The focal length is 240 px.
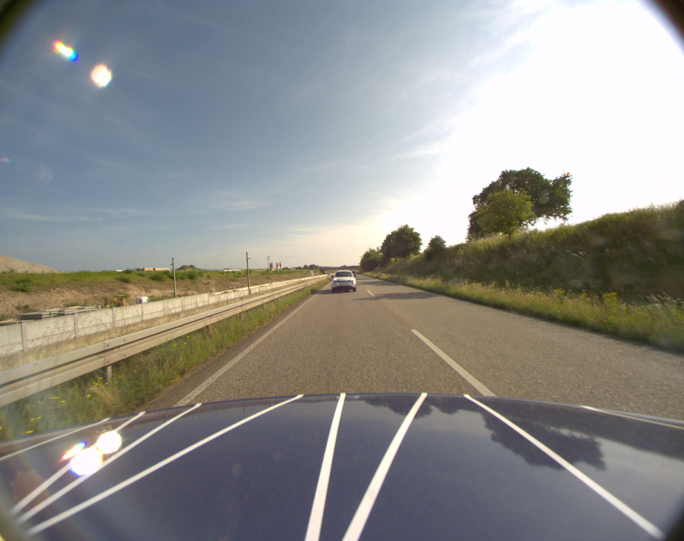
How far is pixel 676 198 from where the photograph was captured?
33.4 feet

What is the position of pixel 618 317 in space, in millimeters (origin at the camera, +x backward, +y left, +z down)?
(-5313, -6082, 976)

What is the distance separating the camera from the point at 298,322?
802 centimetres

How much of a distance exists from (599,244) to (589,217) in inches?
134

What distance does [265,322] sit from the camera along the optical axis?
24.8 feet

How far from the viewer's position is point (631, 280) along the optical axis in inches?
318

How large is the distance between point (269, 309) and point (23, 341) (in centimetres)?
1512

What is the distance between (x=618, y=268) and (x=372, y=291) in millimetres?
11840

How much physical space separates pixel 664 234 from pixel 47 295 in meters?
63.9

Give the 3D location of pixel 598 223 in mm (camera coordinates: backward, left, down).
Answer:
(-12237, -12998, -2548)

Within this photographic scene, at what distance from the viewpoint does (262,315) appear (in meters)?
7.84

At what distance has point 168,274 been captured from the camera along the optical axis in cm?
6531

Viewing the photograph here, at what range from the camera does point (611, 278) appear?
28.6 ft

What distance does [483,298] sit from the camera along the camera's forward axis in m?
10.1

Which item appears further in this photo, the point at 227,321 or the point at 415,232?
the point at 415,232

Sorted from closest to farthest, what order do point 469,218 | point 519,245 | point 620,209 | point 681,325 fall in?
point 681,325
point 620,209
point 519,245
point 469,218

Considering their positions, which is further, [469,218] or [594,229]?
[469,218]

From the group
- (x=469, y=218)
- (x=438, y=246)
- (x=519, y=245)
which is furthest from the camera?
(x=469, y=218)

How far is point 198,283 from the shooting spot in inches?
2742

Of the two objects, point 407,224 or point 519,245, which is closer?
point 519,245

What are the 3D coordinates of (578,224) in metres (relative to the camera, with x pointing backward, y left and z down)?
(-13.75, -13.49, -2.75)

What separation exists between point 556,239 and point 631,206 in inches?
123

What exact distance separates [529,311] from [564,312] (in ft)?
3.34
